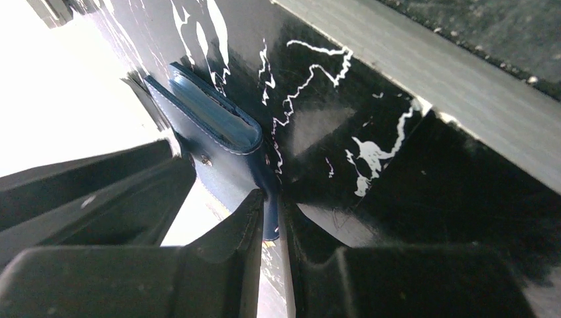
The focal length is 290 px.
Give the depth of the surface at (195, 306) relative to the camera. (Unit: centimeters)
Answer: Close to 4.0 centimeters.
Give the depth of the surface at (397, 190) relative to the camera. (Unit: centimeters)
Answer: Close to 7.2 centimeters.
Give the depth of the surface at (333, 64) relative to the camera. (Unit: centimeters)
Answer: Close to 6.3 centimeters.
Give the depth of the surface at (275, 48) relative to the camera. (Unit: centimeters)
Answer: Close to 7.6 centimeters.
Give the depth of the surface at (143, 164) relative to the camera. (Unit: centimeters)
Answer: Close to 15.4 centimeters.
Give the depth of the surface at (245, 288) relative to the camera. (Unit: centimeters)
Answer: Close to 7.1 centimeters.
